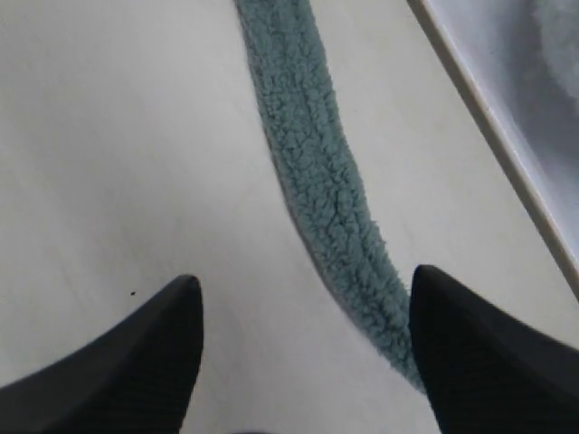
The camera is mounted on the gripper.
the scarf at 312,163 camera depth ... 0.201 metres
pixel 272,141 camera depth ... 0.200 metres
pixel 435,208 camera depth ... 0.209 metres
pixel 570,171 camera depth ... 0.213 metres
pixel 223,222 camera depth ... 0.198 metres
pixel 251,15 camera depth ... 0.200 metres
